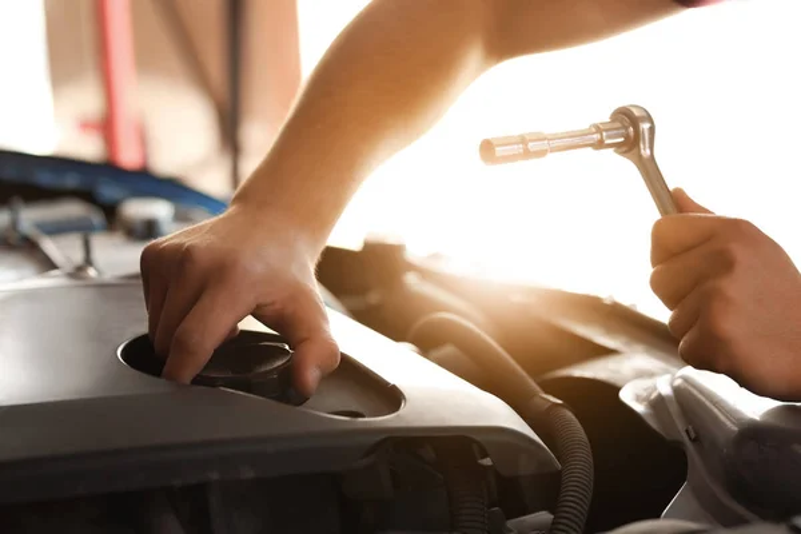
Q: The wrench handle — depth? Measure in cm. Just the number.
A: 85.3
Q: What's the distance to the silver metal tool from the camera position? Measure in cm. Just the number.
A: 82.5
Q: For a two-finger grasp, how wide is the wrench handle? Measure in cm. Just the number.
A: 1.3
